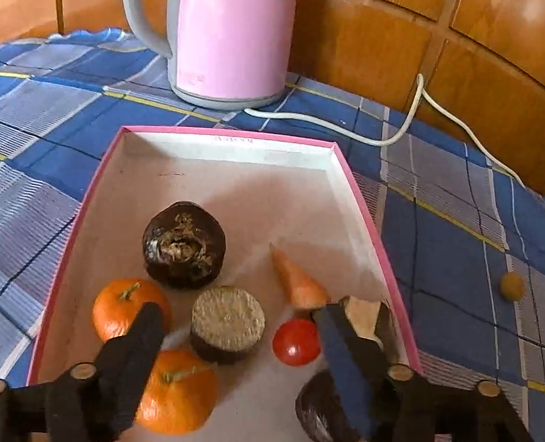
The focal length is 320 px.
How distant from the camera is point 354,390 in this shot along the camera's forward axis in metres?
0.076

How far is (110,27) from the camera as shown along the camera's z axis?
0.516 meters

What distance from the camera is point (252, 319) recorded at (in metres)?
0.151

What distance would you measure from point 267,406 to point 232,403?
0.058 ft

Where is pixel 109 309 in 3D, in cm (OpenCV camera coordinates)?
(-7.4, 4.1, 12.9)

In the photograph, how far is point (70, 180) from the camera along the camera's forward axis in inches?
9.02

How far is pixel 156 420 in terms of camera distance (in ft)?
0.348

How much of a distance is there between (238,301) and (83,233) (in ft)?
0.342

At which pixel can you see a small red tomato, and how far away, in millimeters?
(295, 343), 151 millimeters

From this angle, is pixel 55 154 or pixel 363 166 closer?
pixel 55 154

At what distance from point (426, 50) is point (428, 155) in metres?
0.170

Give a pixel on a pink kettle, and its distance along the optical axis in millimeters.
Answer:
(230, 1), 260 millimeters

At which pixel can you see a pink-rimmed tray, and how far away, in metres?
(363, 205), 0.227 metres

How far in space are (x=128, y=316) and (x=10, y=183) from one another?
20.2 cm

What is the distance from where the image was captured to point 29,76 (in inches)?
14.39

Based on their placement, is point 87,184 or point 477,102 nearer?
point 87,184

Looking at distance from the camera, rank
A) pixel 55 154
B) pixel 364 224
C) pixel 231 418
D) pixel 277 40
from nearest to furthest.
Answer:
pixel 231 418 → pixel 364 224 → pixel 55 154 → pixel 277 40

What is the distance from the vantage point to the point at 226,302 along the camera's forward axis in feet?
0.500

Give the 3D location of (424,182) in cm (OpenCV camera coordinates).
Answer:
(17.1, -4.3, 32.9)

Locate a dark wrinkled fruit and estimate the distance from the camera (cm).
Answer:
[184,245], 16.0 cm

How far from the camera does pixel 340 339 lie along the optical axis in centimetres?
9.0

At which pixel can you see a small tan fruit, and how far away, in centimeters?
(512,286), 23.4 centimeters
